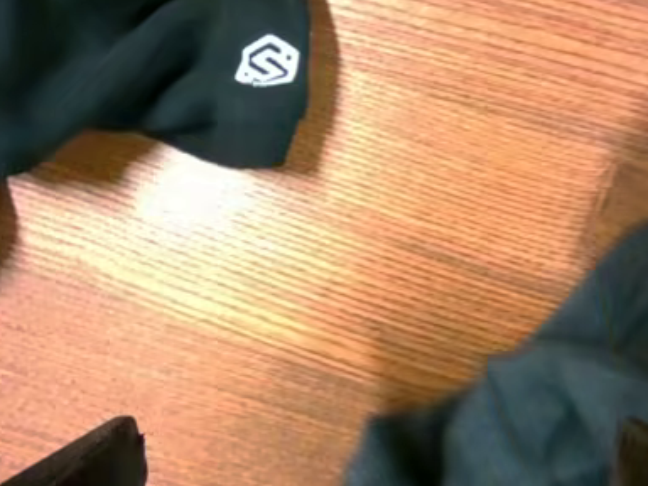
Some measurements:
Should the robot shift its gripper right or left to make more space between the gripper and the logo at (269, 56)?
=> Right.
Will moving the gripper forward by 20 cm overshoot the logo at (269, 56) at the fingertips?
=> Yes.
